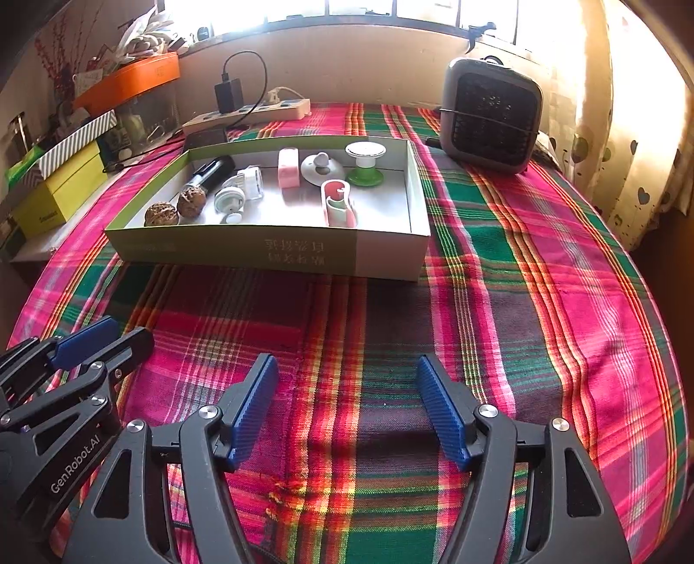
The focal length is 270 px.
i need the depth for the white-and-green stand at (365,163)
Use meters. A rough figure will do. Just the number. 0.21
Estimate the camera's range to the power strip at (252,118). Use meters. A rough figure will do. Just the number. 0.38
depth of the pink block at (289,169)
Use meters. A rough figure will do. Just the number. 0.21
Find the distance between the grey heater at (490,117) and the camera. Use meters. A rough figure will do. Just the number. 0.21
